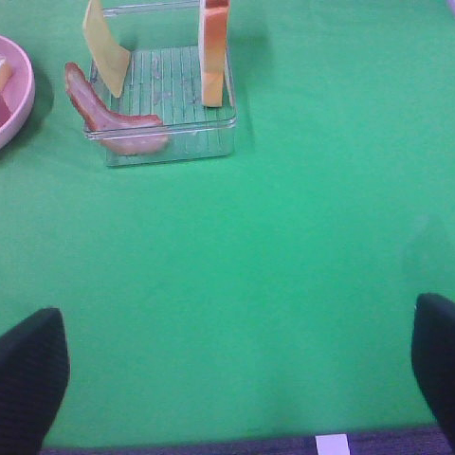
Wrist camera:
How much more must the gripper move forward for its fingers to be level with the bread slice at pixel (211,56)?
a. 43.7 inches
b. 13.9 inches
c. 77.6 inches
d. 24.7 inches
b

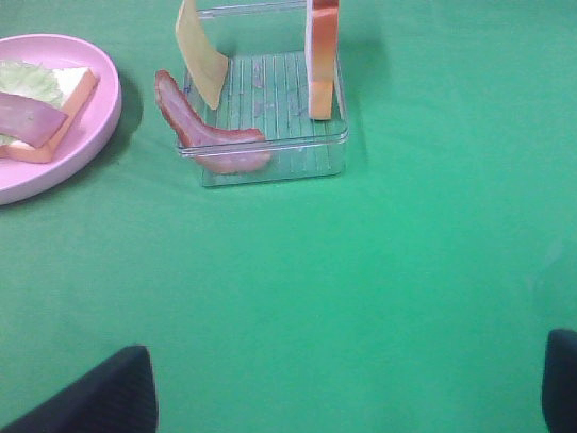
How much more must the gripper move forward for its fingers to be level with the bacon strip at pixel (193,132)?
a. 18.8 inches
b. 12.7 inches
b

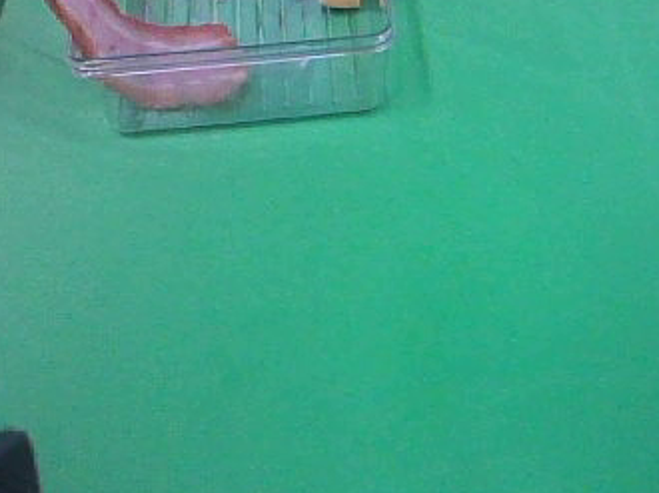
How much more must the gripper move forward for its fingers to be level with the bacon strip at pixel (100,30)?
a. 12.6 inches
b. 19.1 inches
a

